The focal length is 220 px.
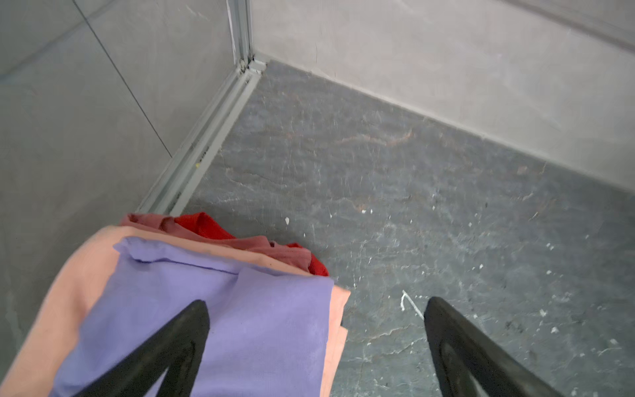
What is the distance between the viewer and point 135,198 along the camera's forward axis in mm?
346

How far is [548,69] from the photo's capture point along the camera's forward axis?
407 millimetres

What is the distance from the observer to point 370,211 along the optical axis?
0.379 metres

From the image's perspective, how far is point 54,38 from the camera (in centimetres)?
19.5

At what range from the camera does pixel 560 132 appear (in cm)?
49.3

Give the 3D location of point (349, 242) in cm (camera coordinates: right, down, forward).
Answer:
(5.0, 7.7, 34.9)

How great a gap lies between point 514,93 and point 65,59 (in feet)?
2.259

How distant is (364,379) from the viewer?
0.905ft

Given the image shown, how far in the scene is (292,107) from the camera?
44.8 cm

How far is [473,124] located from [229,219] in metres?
0.571

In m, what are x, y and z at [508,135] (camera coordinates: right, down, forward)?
(0.455, -0.121, 0.530)

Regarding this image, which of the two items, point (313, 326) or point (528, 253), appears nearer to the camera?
point (313, 326)

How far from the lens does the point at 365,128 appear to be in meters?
0.458

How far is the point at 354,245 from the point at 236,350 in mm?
217

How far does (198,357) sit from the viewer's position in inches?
3.32

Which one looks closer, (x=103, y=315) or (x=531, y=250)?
(x=103, y=315)

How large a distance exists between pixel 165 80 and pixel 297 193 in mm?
255

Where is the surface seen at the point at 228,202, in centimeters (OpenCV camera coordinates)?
(-13.6, 1.8, 34.1)

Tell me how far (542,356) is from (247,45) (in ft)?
2.421

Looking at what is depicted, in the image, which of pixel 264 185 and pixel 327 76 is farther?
pixel 327 76

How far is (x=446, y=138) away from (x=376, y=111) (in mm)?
165

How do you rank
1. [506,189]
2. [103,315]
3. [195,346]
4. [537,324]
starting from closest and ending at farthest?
1. [195,346]
2. [103,315]
3. [537,324]
4. [506,189]

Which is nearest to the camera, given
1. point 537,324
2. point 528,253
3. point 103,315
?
point 103,315
